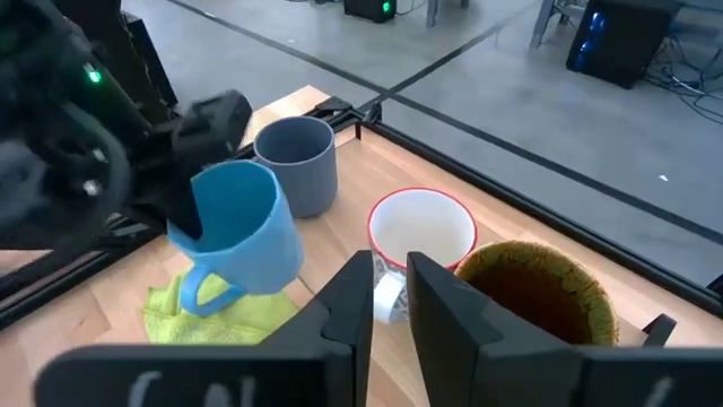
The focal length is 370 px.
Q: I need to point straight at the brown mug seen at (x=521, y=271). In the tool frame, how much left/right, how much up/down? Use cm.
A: Right 10.9 cm, down 8.8 cm
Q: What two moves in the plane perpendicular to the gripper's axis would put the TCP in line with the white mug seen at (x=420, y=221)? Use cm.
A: Right 3.8 cm, down 6.2 cm
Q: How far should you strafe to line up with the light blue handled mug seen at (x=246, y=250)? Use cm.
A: Left 9.1 cm
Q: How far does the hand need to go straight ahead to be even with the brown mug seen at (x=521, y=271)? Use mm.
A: About 140 mm
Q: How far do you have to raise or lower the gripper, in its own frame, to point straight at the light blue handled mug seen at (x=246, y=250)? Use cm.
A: Down 6.7 cm
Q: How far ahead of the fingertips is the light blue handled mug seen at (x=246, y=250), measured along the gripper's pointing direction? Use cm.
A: About 13.5 cm
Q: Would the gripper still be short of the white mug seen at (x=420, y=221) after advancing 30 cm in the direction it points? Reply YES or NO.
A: NO
